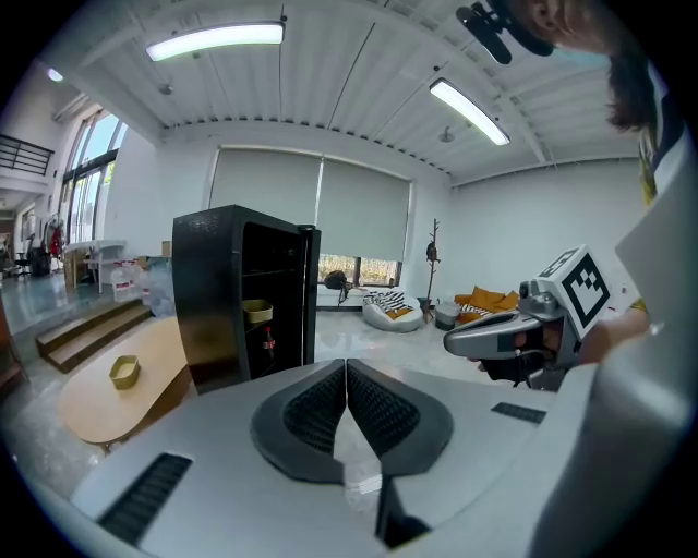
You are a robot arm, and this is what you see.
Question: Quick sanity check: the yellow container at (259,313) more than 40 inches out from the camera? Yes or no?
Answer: no

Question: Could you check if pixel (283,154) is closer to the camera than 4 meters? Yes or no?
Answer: yes

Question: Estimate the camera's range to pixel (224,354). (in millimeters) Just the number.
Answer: 350

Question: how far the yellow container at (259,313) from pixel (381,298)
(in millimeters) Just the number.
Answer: 2101

